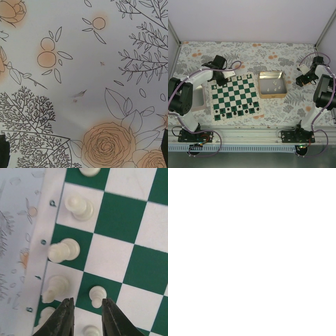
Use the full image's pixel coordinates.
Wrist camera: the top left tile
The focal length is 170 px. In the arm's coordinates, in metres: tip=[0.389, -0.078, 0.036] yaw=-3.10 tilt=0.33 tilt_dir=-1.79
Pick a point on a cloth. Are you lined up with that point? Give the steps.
Cloth: pixel (83, 47)
Spot straight below the gripper: (86, 126)
Offset right in the image ≈ -0.001 m
Offset up in the image ≈ 0.056 m
Image right, in the arm's axes = (cos(yaw), sin(yaw)) = (cos(-3.10), sin(-3.10)) = (-0.999, -0.042)
Image up, in the arm's axes = (-sin(yaw), cos(yaw)) = (0.042, -0.999)
Move = offset right * image right + offset up * image up = -0.001 * (-0.999, -0.042) + 0.056 * (0.042, -0.999) = (0.003, -0.056) m
Target = tip + move = (0.389, -0.078) + (0.003, -0.056) = (0.392, -0.134) m
Distance to move = sqrt(0.003^2 + (-0.056)^2) = 0.056 m
Lined up (within 0.02 m)? 0.056 >= 0.02, so no
